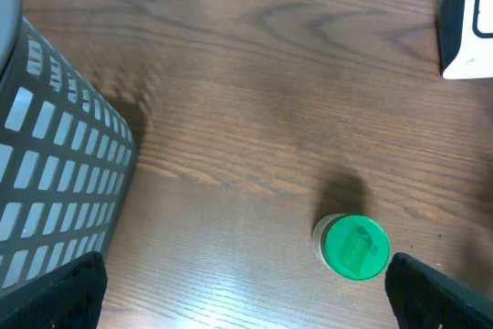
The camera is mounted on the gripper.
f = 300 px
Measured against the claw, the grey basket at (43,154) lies left.
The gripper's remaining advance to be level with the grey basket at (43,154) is 12 cm.
